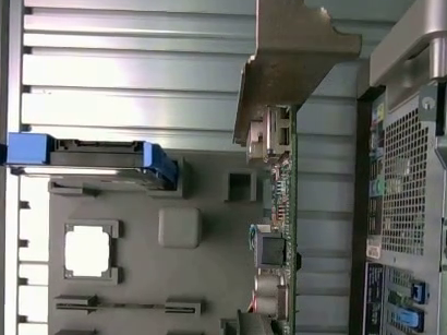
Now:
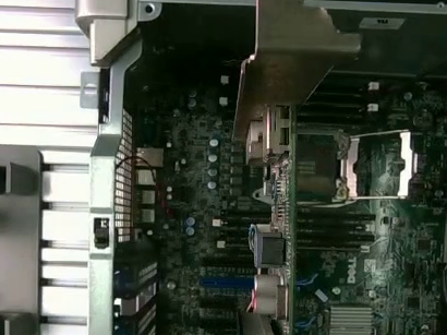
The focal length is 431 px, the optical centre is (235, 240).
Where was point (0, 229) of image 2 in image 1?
[222, 237]
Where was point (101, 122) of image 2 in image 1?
[438, 135]
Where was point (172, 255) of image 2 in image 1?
hidden
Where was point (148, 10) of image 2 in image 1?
out of view
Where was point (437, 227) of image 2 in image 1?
out of view
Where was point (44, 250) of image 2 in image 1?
hidden
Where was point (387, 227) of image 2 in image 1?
out of view
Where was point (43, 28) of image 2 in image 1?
hidden
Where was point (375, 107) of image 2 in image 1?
out of view
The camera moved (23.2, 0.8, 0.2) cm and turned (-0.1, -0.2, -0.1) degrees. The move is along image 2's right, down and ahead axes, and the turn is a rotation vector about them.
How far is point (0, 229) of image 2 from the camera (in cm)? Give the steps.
In image 1: (222, 237)
Lens distortion: small
With the camera's turn undone = (222, 237) rotated by (0.1, 0.2, 0.1) degrees = (224, 236)
Shift in x = 224 - 0 = 224 px
Pixels from centre = 224 - 235 = -11 px
Depth = (focal length · move right - pixels from centre · move ahead) / shift = (431 · 23.2 - (-11) · 0.2) / 224 = (9999.2 - (-2.2)) / 224 = 10001.4 / 224 = 44.6 cm
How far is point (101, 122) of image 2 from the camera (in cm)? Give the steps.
In image 1: (438, 135)
Lens distortion: small
With the camera's turn undone = (438, 135) rotated by (0.1, 0.2, 0.1) degrees = (440, 134)
Shift in x = 440 - 101 = 339 px
Pixels from centre = 440 - 235 = 205 px
Depth = (focal length · move right - pixels from centre · move ahead) / shift = (431 · 23.2 - 205 · 0.2) / 339 = (9999.2 - 41) / 339 = 9958.2 / 339 = 29.4 cm
